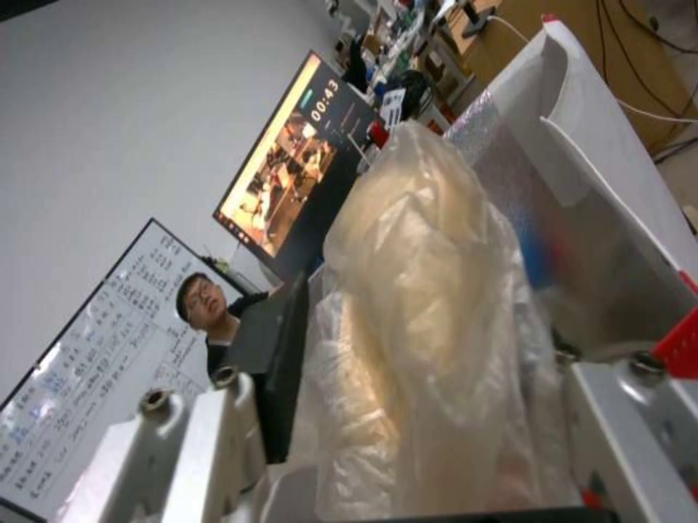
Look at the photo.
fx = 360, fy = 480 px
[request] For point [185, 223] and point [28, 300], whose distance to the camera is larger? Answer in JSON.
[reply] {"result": "point [185, 223]"}
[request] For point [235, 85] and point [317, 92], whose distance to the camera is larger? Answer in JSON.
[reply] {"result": "point [235, 85]"}
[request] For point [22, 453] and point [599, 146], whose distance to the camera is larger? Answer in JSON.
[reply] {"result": "point [22, 453]"}
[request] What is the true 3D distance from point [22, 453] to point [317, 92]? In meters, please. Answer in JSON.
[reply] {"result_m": 1.95}
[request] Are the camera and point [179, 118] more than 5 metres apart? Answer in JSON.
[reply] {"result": false}
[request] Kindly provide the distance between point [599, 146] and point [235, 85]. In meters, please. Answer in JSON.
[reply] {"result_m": 3.95}
